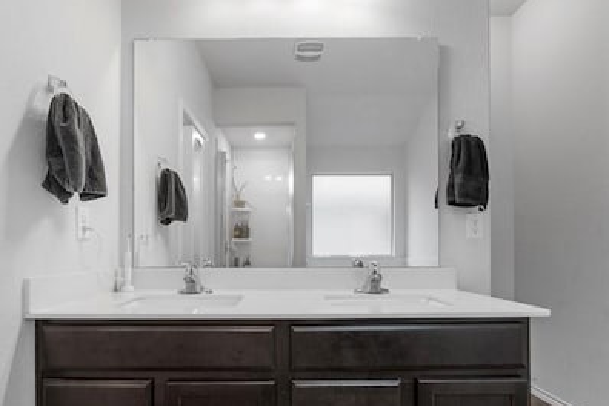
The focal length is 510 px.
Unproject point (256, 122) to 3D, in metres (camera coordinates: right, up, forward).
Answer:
(-0.22, 0.35, 2.31)

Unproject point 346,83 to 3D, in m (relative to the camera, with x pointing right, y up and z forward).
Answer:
(0.18, 0.53, 2.36)

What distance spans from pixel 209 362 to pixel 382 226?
107cm

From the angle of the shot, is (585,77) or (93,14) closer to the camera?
(93,14)

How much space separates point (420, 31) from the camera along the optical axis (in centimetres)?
240

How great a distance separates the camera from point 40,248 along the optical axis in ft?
5.19

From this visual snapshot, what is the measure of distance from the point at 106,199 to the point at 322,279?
98 centimetres

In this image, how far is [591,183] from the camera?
9.76 feet

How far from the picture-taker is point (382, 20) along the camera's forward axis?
241 cm

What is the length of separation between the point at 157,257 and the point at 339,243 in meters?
0.81

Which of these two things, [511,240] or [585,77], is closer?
[585,77]

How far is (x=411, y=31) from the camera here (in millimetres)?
2402

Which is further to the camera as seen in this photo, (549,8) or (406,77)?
(549,8)

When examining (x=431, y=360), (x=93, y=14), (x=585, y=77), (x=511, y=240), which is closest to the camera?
(x=431, y=360)

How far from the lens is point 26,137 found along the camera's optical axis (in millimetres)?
1537

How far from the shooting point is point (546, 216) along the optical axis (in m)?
3.36

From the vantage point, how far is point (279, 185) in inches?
90.6

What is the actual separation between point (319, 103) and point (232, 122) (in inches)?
15.4

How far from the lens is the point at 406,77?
237 centimetres

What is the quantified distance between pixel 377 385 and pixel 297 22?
1.62 m

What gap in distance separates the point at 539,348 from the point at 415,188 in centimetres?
185

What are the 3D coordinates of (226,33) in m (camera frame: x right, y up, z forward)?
(-0.35, 0.76, 2.38)

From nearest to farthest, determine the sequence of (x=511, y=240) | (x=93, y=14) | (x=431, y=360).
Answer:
(x=431, y=360) → (x=93, y=14) → (x=511, y=240)
